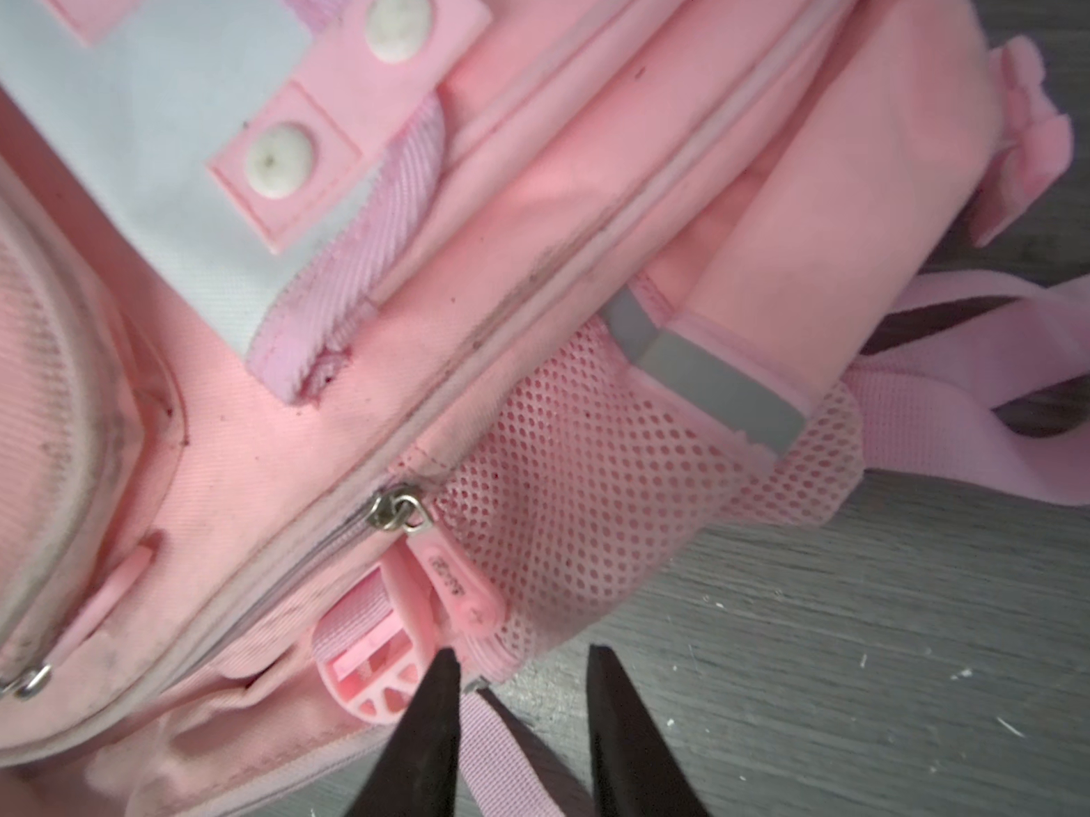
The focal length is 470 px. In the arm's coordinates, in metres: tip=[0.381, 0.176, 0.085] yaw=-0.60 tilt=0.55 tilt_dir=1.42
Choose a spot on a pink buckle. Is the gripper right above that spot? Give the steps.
Pink buckle: at (349, 99)
Spot straight below the gripper: (575, 563)
Offset right in the image ≈ -0.026 m
Offset up in the image ≈ 0.102 m
Image right, in the arm's axes = (cos(yaw), sin(yaw)) = (cos(-0.60), sin(-0.60)) = (0.825, -0.565)
Image up, in the arm's axes = (-sin(yaw), cos(yaw)) = (0.565, 0.825)
Move = offset right * image right + offset up * image up = -0.026 * (0.825, -0.565) + 0.102 * (0.565, 0.825) = (0.036, 0.099) m
Goal = tip + move = (0.381, 0.176) + (0.036, 0.099) = (0.417, 0.275) m
Length of the move = sqrt(0.036^2 + 0.099^2) = 0.105 m
Lined up (within 0.02 m)? 0.105 >= 0.02, so no
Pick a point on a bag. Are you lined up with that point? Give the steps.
Bag: at (391, 296)
Spot straight below the gripper: (575, 563)
Offset right in the image ≈ -0.023 m
Offset up in the image ≈ 0.070 m
Image right, in the arm's axes = (cos(yaw), sin(yaw)) = (cos(-0.60), sin(-0.60)) = (0.825, -0.565)
Image up, in the arm's axes = (-sin(yaw), cos(yaw)) = (0.565, 0.825)
Move = offset right * image right + offset up * image up = -0.023 * (0.825, -0.565) + 0.070 * (0.565, 0.825) = (0.021, 0.071) m
Goal = tip + move = (0.381, 0.176) + (0.021, 0.071) = (0.402, 0.247) m
Length of the move = sqrt(0.021^2 + 0.071^2) = 0.074 m
Lined up (within 0.02 m)? 0.074 >= 0.02, so no
